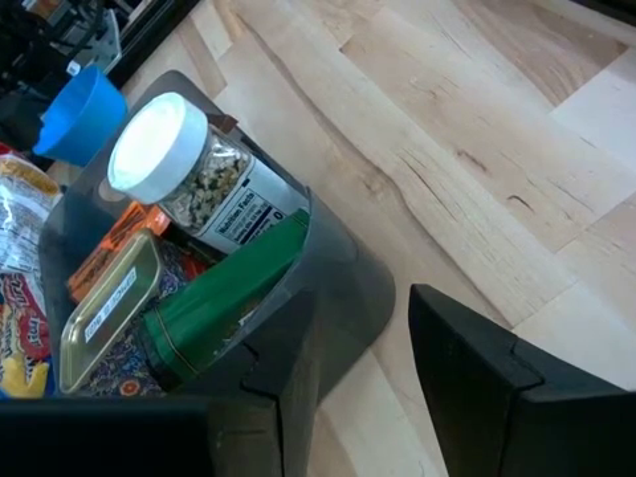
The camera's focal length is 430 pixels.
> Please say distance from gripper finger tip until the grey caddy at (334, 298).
5.4 cm
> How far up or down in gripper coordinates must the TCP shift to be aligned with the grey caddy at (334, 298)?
2.3 cm down
